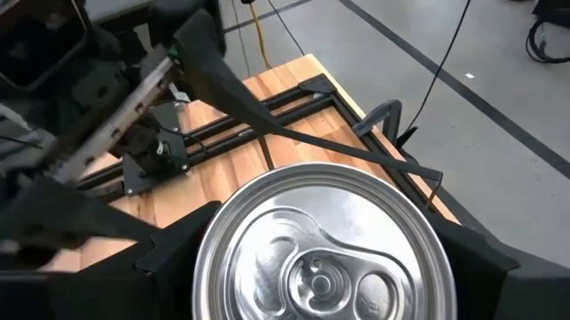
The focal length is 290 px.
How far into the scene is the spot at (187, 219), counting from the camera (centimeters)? 8.7cm
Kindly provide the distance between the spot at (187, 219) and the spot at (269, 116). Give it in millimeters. 94mm
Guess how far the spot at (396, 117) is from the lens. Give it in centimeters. 52.6cm
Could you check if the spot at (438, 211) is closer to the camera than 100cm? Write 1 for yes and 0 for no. 1
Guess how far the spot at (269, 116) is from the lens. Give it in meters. 0.167m
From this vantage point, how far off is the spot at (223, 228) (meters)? 0.077m
